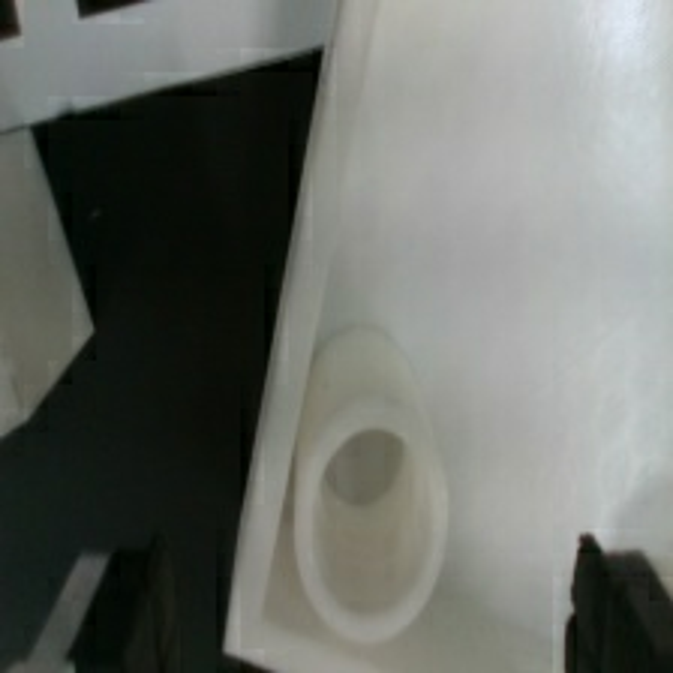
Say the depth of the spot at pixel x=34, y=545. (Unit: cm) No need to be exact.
13 centimetres

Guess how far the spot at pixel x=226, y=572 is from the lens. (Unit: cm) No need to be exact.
14 centimetres

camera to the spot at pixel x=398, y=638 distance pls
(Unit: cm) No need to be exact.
12 centimetres

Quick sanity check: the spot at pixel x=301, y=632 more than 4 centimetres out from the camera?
yes

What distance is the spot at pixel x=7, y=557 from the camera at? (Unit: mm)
132 millimetres

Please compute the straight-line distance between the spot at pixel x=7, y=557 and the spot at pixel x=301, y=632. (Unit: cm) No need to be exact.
9 centimetres

